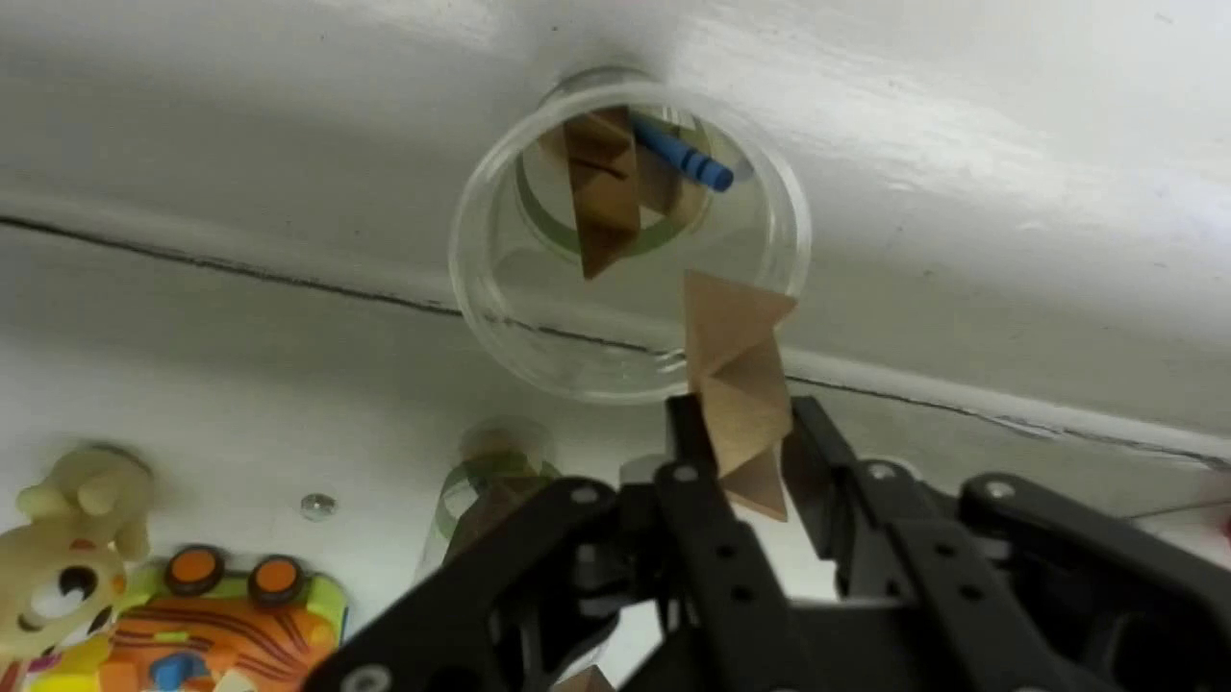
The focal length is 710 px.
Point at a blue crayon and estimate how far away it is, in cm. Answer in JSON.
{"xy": [682, 155], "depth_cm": 21.6}
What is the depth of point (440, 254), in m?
0.305
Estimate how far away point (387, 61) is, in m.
0.254
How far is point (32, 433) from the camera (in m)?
0.349
